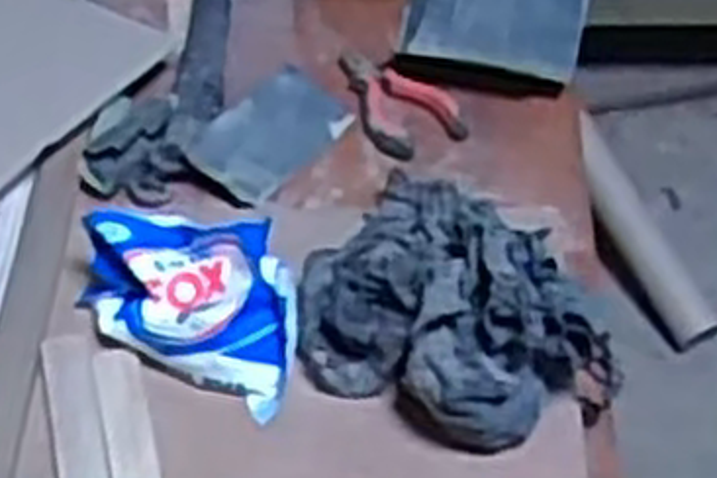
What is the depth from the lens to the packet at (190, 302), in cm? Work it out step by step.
Edge pixels: (80, 301), (296, 301)
Real size across the line of sight ≈ 12.4 cm
Size in pixels = 296 - 80 = 216 px
Focal length ≈ 1500 px
Distance = focal length × real size / size in pixels = 1500 × 12.4 / 216 = 86.1 cm
